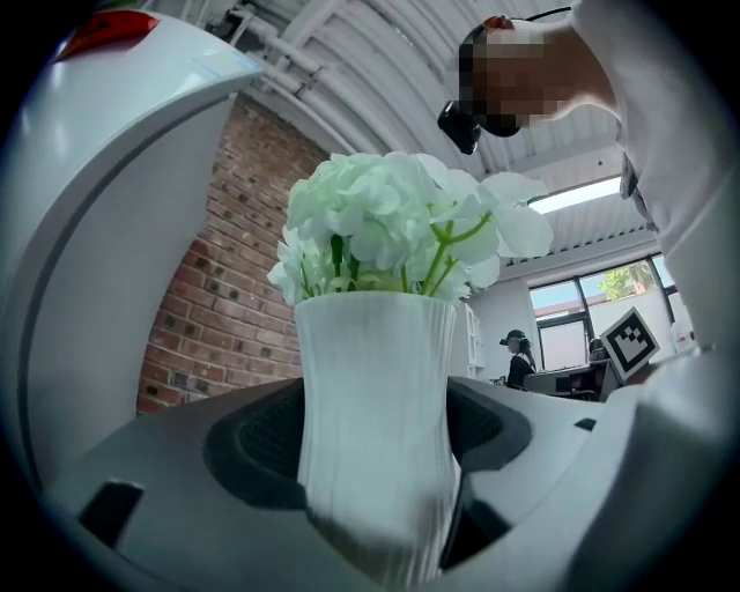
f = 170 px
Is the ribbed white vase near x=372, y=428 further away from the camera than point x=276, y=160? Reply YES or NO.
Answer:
NO
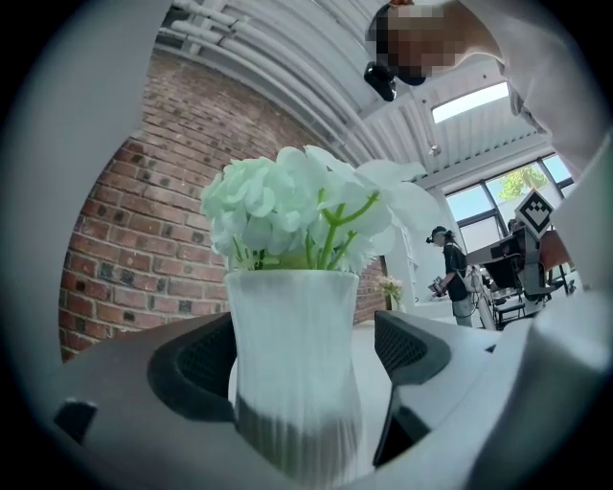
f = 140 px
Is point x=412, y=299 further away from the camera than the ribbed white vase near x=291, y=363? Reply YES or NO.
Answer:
YES
